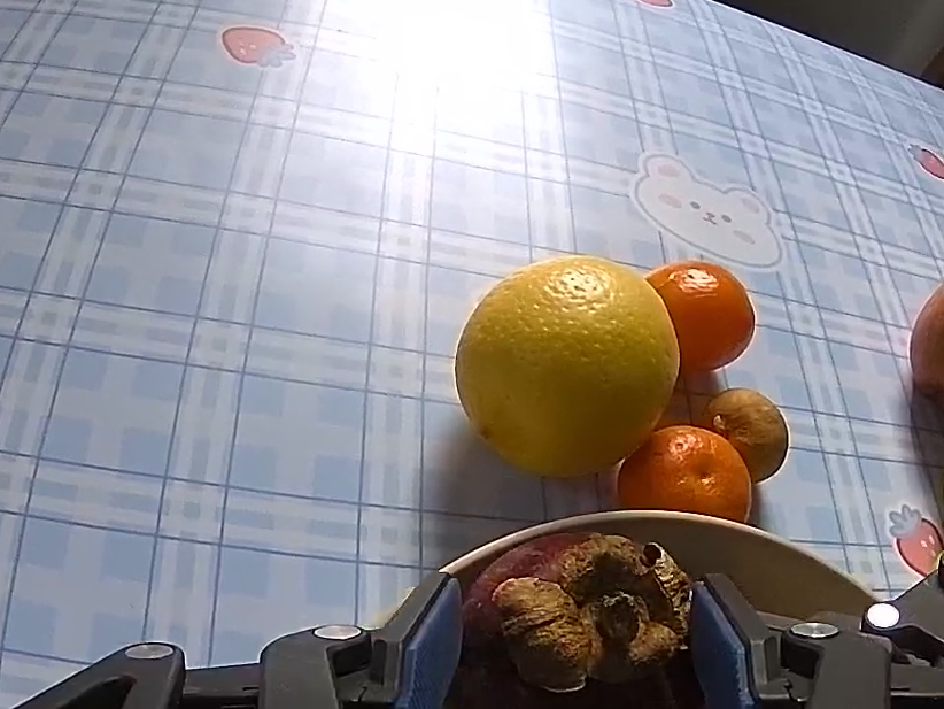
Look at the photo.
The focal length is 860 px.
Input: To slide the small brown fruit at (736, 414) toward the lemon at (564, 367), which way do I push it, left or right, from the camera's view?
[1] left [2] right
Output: [1]
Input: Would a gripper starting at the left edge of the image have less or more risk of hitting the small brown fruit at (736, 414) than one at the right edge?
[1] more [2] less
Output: [2]
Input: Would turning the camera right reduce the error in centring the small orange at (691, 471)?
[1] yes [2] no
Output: [1]
